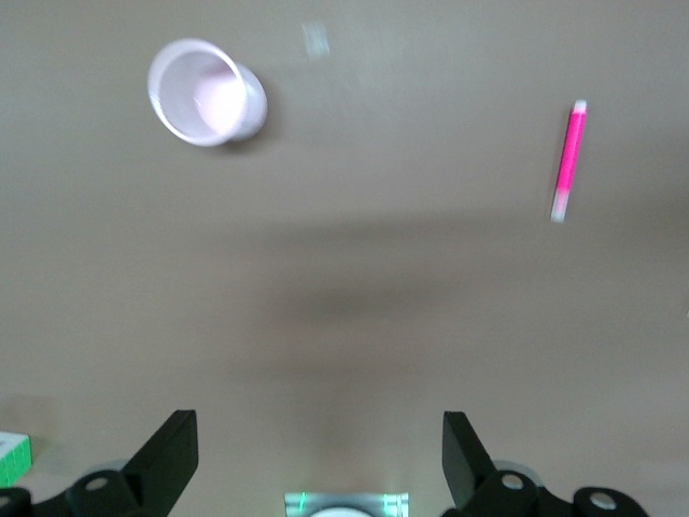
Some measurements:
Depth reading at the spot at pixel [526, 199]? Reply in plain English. It's 49.6 cm away.
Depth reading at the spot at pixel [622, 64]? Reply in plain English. It's 44.4 cm away.
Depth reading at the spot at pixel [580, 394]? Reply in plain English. It's 57.2 cm away.
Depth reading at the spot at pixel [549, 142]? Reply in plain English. It's 47.6 cm away.
